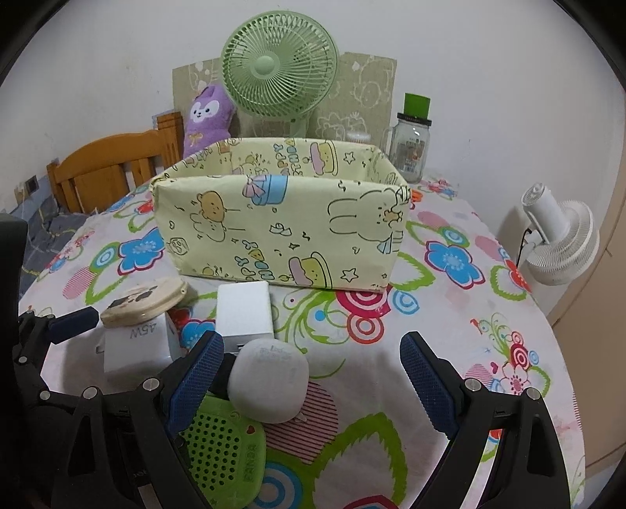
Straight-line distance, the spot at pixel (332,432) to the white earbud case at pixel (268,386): 0.05 m.
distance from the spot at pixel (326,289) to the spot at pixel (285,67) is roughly 0.34 m
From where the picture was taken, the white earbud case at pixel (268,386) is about 0.12 m away.
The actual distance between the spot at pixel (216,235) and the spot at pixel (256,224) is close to 0.04 m.
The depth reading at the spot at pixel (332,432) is 0.12 m.
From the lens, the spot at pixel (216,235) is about 0.17 m away.
